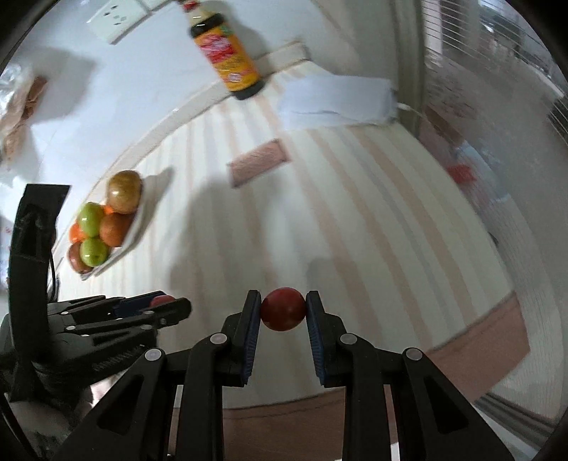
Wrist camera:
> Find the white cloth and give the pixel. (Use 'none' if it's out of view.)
<337, 101>
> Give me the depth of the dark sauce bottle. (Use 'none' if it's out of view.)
24.6 cm
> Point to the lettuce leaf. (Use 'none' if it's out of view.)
none
